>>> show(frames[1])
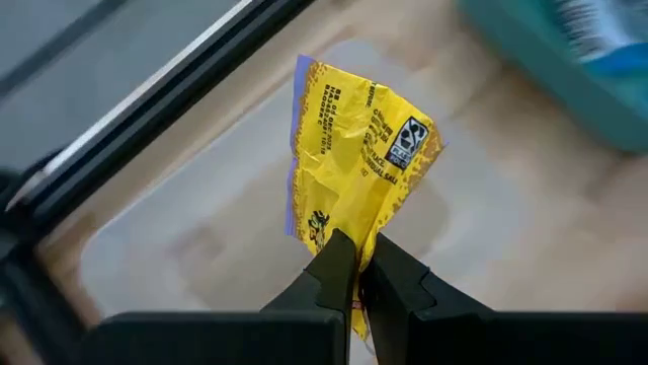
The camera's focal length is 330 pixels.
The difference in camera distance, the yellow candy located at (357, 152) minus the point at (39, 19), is -44in.
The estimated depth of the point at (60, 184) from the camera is 9in.
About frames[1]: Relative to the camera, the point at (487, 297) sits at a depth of 8in.
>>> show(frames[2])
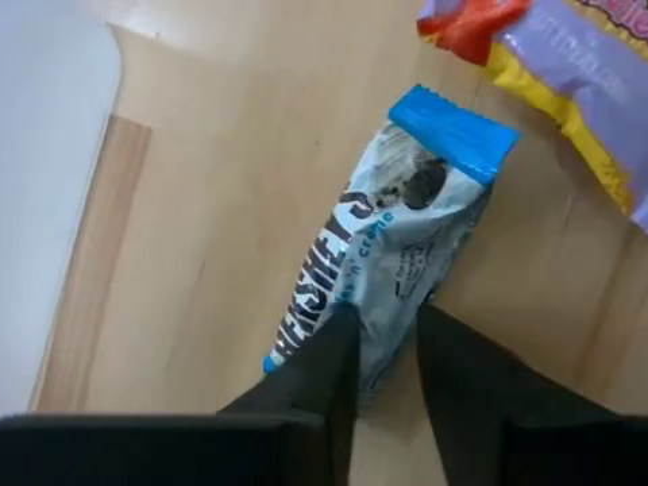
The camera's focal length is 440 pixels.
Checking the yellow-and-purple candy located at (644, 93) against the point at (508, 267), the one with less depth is the yellow-and-purple candy located at (644, 93).
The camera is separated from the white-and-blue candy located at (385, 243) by 4in.
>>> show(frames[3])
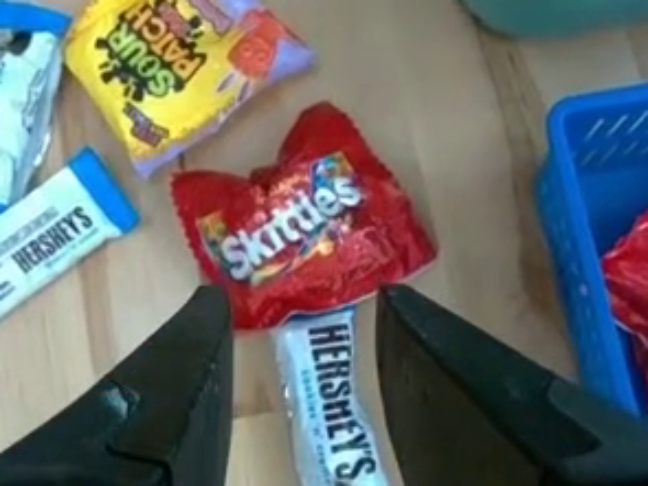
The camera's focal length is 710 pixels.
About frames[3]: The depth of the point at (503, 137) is 11in.
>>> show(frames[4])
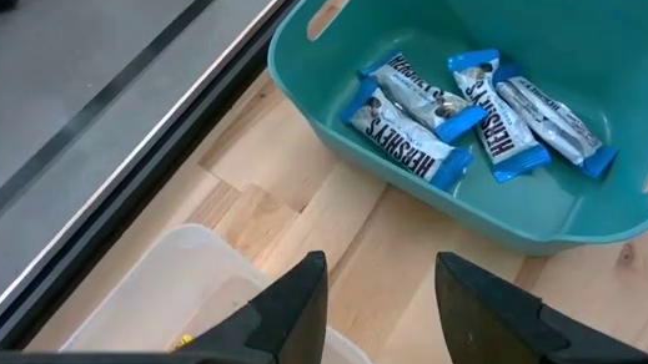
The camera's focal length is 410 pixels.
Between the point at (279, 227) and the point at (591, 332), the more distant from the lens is the point at (279, 227).
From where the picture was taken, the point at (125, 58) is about 61in away.
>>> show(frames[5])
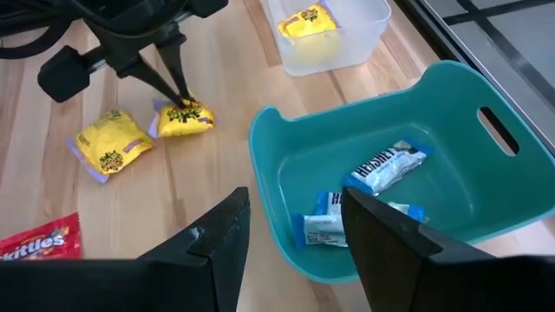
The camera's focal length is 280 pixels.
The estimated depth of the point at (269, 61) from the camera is 14in.
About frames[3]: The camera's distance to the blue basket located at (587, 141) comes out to 9in.
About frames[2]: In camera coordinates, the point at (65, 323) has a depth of 7in.
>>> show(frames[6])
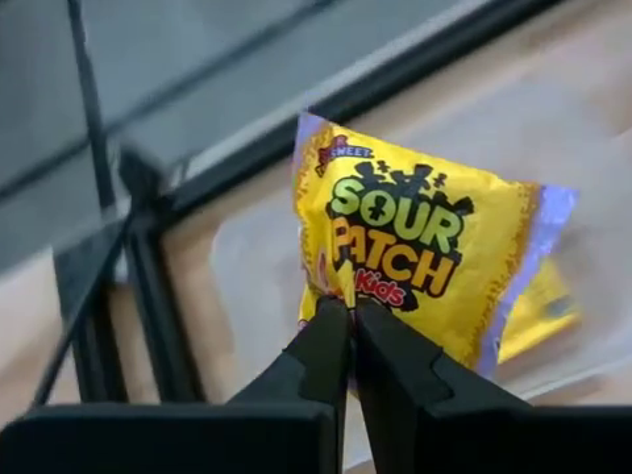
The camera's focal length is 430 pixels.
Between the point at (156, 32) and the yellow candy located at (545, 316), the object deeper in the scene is the point at (156, 32).
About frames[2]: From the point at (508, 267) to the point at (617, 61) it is 2in.
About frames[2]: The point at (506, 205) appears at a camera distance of 4in.
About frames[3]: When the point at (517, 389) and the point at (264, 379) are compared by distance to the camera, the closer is the point at (517, 389).
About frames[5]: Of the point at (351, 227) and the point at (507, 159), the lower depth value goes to the point at (351, 227).
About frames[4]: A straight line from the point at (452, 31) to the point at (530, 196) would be 5in long.
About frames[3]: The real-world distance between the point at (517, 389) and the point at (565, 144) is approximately 6in.
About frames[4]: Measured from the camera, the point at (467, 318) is 3in away.
